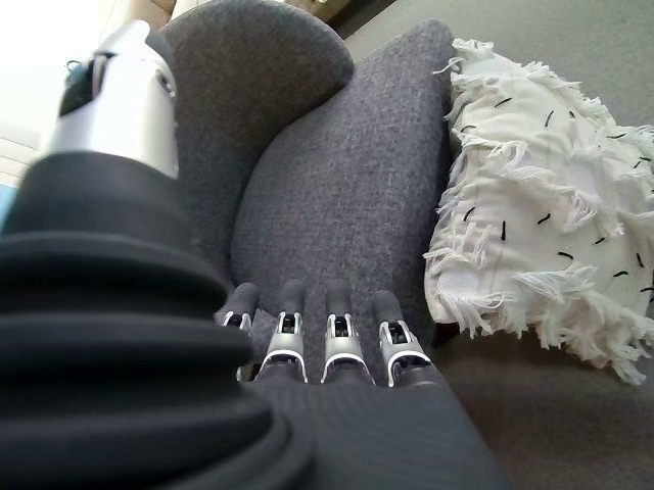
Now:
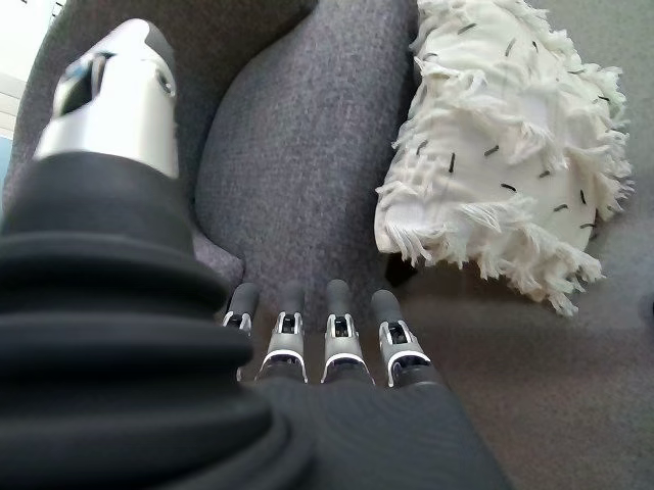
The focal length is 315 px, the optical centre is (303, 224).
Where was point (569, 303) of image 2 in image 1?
[635, 371]
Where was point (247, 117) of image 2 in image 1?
[284, 180]
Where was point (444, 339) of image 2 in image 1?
[497, 408]
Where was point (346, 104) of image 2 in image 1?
[387, 172]
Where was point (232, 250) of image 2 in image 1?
[271, 311]
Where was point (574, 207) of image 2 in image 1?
[633, 272]
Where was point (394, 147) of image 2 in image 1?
[439, 212]
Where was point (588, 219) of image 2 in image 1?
[646, 283]
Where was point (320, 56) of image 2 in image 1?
[357, 127]
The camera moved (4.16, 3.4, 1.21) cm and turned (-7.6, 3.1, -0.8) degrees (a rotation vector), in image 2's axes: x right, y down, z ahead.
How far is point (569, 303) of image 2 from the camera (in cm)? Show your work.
Same point in image 1: (635, 371)
Lens distortion: small
With the camera's turn undone = (635, 371) rotated by (7.6, -3.1, 0.8) degrees = (585, 321)
Parallax in y = 321 - 303 = 18 px
Pixels from centre = 321 - 224 = 97 px
Depth = (focal length × move down - pixels from centre × move ahead) / parallax = (315 × 3.4 - 97 × 1.21) / 18 = (1071 - 117.37) / 18 = 953.63 / 18 = 53.0 cm
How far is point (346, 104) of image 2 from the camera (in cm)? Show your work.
Same point in image 1: (387, 172)
Lens distortion: small
With the camera's turn undone = (387, 172) rotated by (7.6, -3.1, 0.8) degrees = (372, 130)
Parallax in x = 372 - 346 = 26 px
Pixels from centre = 372 - 303 = 69 px
Depth = (focal length × move right - pixels from centre × move ahead) / parallax = (315 × 4.16 - 69 × 1.21) / 26 = (1310.4 - 83.49) / 26 = 1226.91 / 26 = 47.2 cm
